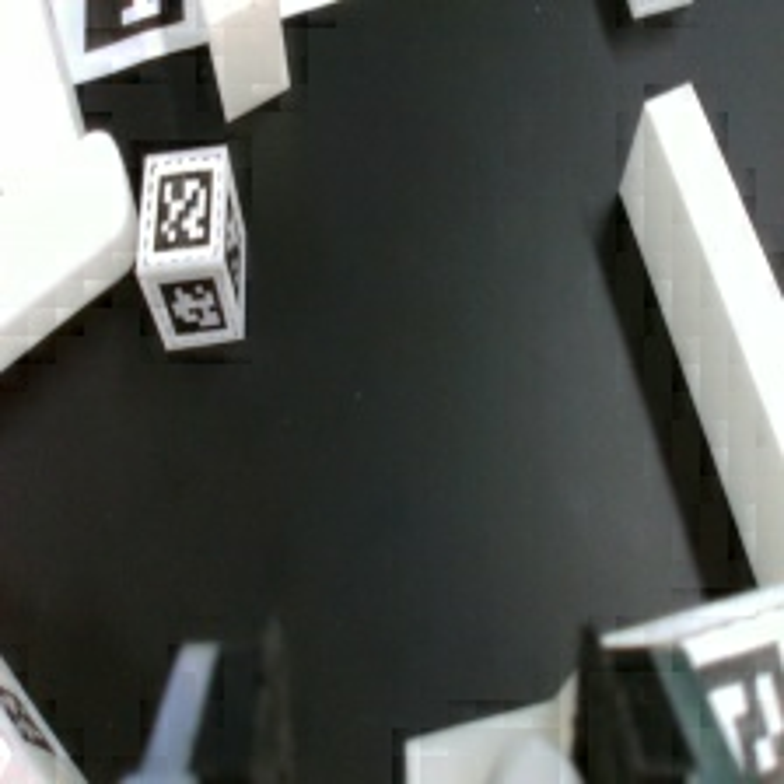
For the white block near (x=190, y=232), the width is 0.036 m.
